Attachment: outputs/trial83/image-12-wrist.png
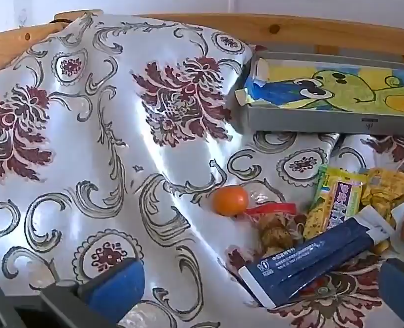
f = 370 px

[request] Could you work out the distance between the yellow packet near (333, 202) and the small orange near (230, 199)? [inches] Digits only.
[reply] 4.4
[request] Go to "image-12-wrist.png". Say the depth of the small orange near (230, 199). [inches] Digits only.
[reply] 15.3
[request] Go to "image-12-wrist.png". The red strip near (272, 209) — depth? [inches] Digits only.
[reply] 15.7
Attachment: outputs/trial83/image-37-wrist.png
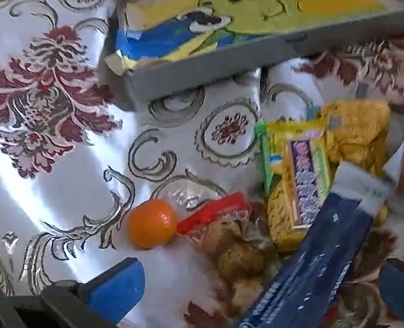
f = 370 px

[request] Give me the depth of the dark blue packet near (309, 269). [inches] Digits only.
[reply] 8.1
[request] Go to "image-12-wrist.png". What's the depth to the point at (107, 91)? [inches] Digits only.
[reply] 18.0
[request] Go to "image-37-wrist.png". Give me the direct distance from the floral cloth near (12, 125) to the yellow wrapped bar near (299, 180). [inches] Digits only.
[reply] 10.3
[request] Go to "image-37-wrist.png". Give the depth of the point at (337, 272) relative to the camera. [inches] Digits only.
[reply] 8.0
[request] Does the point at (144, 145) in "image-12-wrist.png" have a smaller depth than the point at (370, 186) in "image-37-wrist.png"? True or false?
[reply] false
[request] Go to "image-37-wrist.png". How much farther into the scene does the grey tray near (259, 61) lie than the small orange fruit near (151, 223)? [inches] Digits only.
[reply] 3.9
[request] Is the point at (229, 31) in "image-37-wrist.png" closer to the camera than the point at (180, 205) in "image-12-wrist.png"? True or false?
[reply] false
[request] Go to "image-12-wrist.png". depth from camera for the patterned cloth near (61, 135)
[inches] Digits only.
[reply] 16.9
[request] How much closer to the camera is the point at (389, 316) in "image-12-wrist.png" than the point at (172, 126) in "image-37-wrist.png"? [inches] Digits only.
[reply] 5.0
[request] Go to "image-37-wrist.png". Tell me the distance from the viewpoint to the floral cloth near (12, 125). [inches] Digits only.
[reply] 12.3
